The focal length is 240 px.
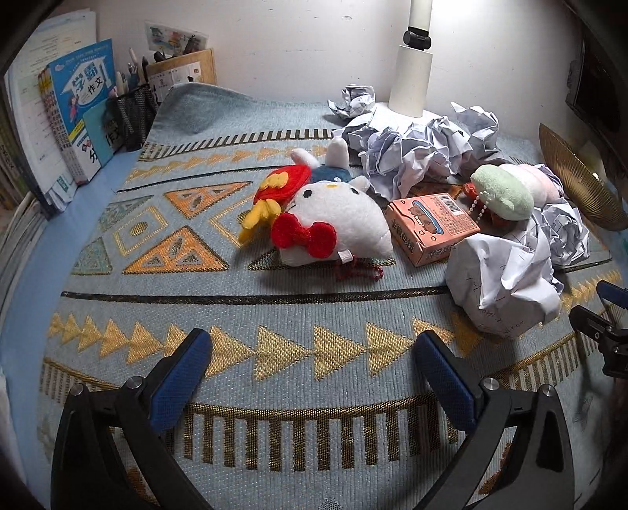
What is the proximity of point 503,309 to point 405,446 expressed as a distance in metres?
0.076

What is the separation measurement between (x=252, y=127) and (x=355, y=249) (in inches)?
9.23

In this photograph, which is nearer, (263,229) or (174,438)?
(174,438)

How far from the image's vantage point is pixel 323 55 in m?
0.251

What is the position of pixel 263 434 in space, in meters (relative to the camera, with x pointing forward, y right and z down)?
(0.086, -0.021, 0.076)

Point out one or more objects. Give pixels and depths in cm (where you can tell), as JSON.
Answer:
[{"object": "mesh pen holder", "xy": [131, 114]}, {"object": "pink carton", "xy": [429, 225], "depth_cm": 13.3}, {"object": "gold ribbed bowl", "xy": [577, 176]}, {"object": "white cat plush", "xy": [337, 223], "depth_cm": 11.3}]

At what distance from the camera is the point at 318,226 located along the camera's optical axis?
108 mm

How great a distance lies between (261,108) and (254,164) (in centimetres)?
15.3

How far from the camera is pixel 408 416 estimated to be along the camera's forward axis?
0.089 m

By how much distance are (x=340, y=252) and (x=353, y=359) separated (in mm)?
52

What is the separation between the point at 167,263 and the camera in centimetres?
14.1

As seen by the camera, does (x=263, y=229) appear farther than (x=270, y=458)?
Yes

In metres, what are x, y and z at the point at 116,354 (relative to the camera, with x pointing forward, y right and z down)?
(0.102, -0.116, 0.054)

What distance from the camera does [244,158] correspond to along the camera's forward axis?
0.214 metres

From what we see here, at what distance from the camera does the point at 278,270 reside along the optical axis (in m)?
0.138

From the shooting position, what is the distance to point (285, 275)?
136mm

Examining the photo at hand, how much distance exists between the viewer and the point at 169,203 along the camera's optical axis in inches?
6.99

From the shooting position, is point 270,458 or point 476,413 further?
point 270,458
